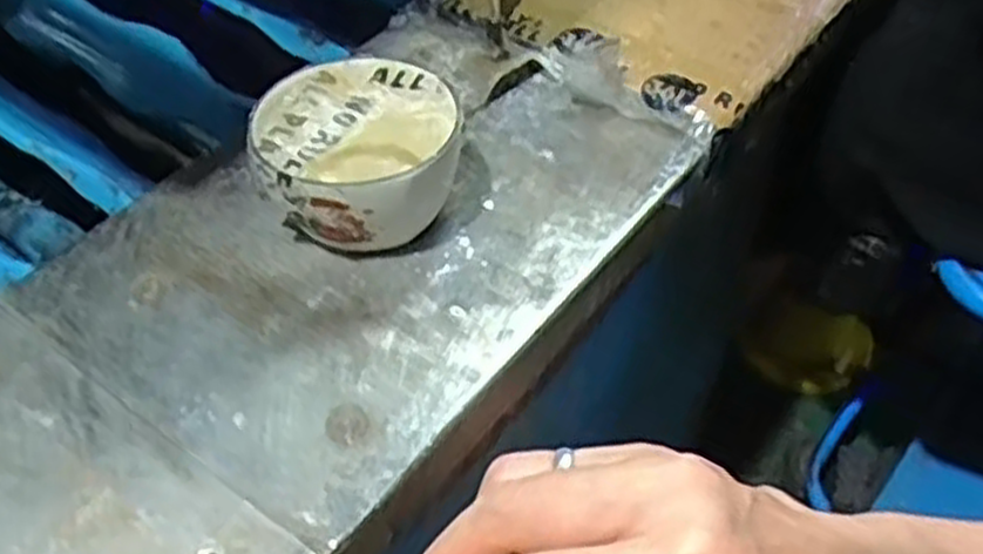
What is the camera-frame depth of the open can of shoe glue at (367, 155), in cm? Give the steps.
Edges: (247, 146), (462, 146)
True size across the view ≈ 11.4 cm
Size in pixels = 462 - 247 = 215 px
Focal length ≈ 920 px
Distance from the camera = focal length × true size / size in pixels = 920 × 11.4 / 215 = 48.8 cm
